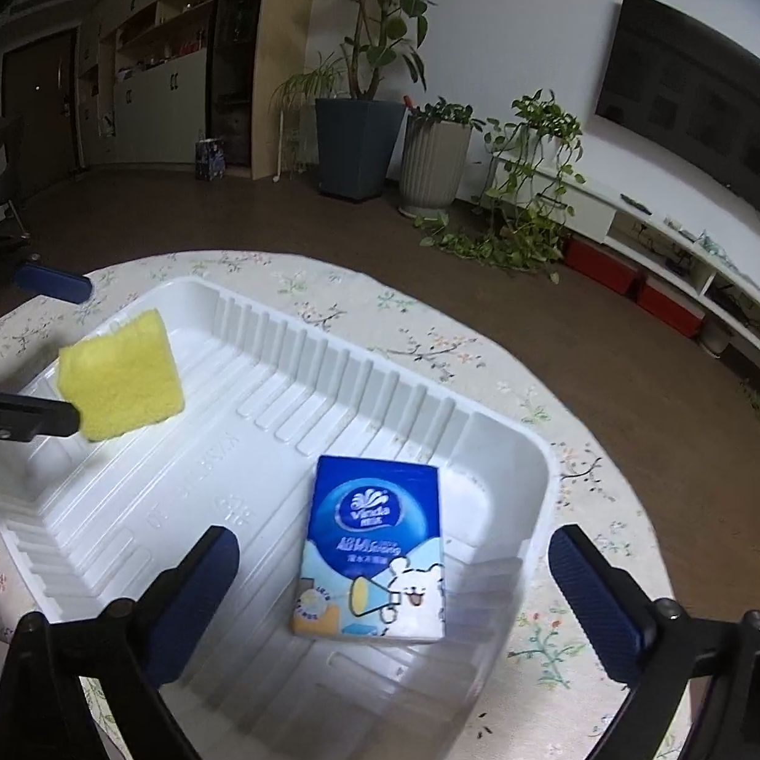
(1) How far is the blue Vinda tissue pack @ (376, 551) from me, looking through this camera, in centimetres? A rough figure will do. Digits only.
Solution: 13
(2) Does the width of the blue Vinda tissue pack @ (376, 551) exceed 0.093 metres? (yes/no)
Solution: No.
